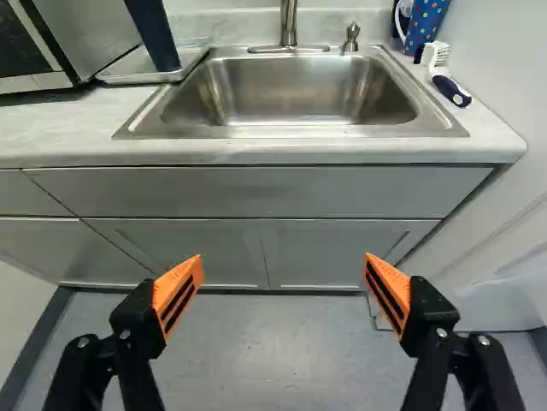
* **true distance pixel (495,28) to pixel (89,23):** 0.895m
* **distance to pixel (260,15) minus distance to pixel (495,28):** 0.266m
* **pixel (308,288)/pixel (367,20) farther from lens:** pixel (308,288)
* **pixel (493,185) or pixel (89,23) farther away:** pixel (89,23)
